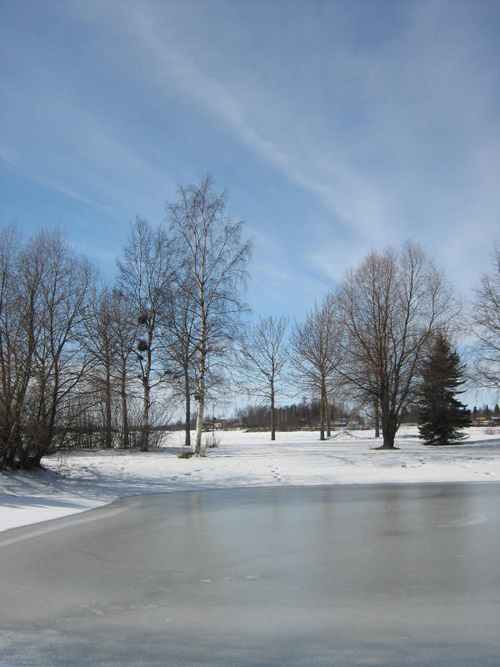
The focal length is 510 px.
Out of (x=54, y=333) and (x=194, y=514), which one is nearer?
(x=194, y=514)

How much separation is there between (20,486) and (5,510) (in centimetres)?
280

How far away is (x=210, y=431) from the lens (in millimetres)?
56750

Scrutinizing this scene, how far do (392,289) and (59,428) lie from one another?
16.8 metres

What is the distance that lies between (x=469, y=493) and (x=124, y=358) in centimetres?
1847

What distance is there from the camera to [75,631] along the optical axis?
4105mm

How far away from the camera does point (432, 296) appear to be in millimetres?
25125

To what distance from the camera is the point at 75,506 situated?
1108cm

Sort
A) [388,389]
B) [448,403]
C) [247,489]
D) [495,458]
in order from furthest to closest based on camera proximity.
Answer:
1. [448,403]
2. [388,389]
3. [495,458]
4. [247,489]

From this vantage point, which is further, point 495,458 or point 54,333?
point 495,458

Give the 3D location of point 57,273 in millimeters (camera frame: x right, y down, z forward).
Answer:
(-6013, -1883, 15984)

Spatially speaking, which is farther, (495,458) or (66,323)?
(495,458)

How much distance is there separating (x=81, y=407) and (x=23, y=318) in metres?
3.15

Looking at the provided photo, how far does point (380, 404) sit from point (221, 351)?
29.7 ft

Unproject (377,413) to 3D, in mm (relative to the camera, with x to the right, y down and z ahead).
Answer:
(6766, 4254, 27125)

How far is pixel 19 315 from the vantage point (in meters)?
13.8

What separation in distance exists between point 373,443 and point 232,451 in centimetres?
994

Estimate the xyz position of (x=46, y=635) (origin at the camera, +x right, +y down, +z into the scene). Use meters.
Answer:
(-1.60, 2.37, 4.03)

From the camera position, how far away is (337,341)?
2706cm

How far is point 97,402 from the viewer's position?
52.8ft

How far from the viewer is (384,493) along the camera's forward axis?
12430 millimetres

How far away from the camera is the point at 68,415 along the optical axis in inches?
584

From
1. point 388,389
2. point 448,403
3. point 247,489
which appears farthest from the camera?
point 448,403
